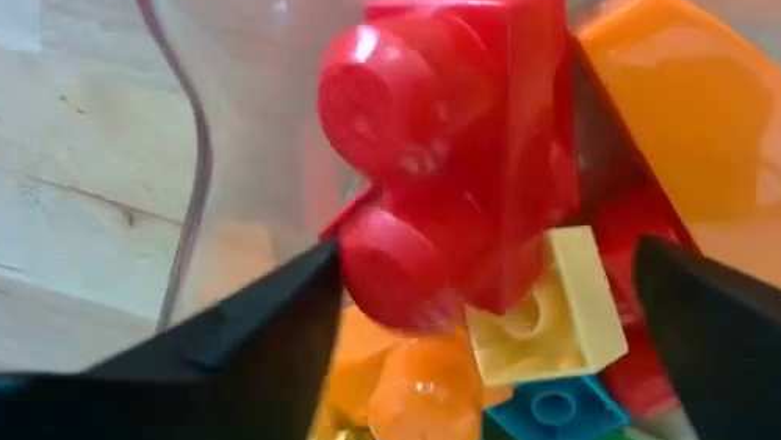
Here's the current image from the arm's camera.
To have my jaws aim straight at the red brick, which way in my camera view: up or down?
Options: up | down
up
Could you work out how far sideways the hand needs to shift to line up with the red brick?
Left by 1.0 cm.
